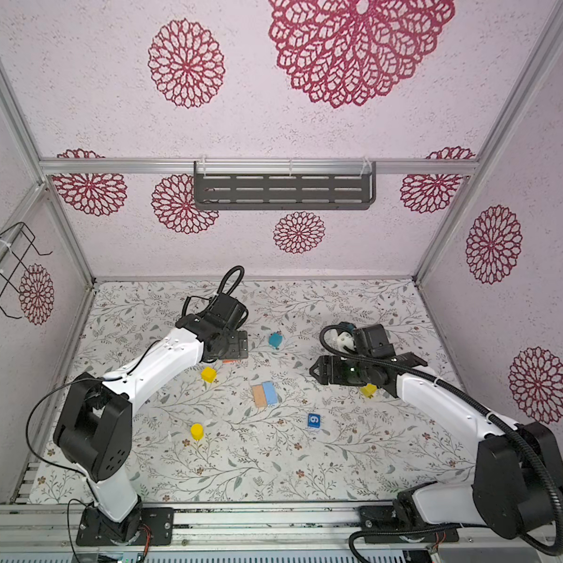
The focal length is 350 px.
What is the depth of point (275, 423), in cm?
90.4
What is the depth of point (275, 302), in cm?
117.4
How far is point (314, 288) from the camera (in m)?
1.217
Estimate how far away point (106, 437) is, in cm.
45.5
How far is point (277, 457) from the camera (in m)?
0.854
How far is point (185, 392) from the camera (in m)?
0.962
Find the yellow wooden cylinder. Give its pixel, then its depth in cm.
(196, 431), 86.8 cm
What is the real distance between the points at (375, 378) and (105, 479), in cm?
48.2
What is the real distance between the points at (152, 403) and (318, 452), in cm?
44.8
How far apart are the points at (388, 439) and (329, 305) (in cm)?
45.5
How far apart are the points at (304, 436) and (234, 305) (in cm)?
41.7
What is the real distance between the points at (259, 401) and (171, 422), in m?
0.235
